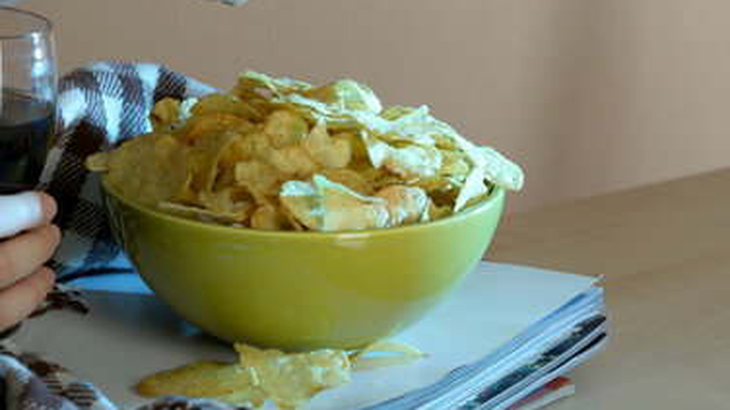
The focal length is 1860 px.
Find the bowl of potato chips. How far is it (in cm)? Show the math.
Pixel: (301, 212)
Opposite edges: (107, 205), (496, 220)
Size in the image = sqrt((496 - 107)^2 + (220 - 205)^2) = 389 px
True size ≈ 18.7 cm
Distance = focal length * true size / size in the image = 1860 * 18.7 / 389 = 89.4 cm
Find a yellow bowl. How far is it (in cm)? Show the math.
Pixel: (301, 274)
Opposite edges: (138, 271), (464, 274)
Size in the image = sqrt((464 - 138)^2 + (274 - 271)^2) = 326 px
True size ≈ 15.6 cm
Distance = focal length * true size / size in the image = 1860 * 15.6 / 326 = 89.0 cm
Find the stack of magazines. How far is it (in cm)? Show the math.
Pixel: (398, 403)
Opposite edges: (14, 339), (597, 350)
Size in the image = sqrt((597 - 14)^2 + (350 - 339)^2) = 583 px
True size ≈ 29.1 cm
Distance = focal length * true size / size in the image = 1860 * 29.1 / 583 = 92.8 cm
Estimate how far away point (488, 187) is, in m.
0.943
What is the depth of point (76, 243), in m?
1.020
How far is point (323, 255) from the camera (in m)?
0.873
